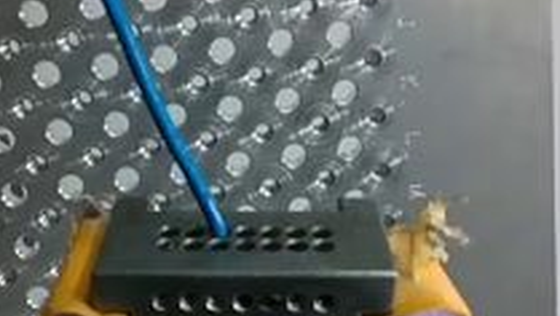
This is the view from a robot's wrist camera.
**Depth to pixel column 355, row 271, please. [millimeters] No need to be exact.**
109

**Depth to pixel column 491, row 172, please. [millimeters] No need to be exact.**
295

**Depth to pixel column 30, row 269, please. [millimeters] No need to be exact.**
288

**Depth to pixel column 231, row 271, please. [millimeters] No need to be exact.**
108

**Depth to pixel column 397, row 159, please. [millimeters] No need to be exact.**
290

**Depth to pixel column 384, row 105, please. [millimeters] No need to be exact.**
285

